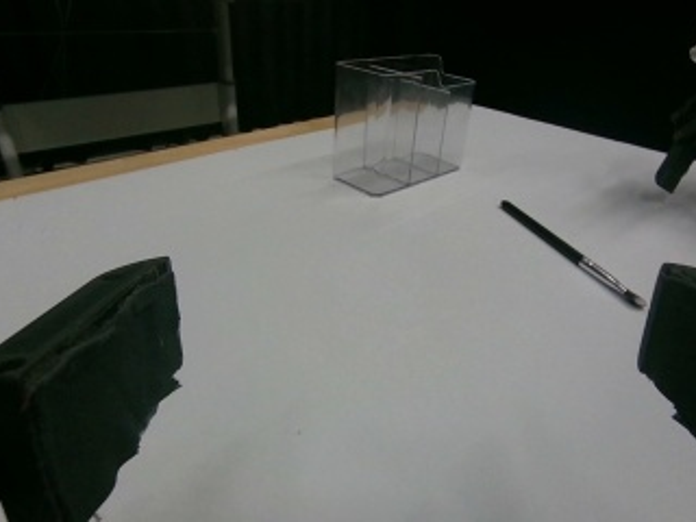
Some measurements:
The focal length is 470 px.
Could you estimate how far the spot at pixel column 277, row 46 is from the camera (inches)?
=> The depth is 86.3 in.
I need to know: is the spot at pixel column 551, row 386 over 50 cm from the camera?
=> No
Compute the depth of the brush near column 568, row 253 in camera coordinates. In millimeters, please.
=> Roughly 333 mm.
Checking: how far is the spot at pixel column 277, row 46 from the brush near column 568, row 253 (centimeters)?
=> Around 216.0 cm.
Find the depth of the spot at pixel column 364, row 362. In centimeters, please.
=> The camera is 23.7 cm from the spot at pixel column 364, row 362.
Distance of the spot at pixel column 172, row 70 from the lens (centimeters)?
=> 202.8 cm or so.
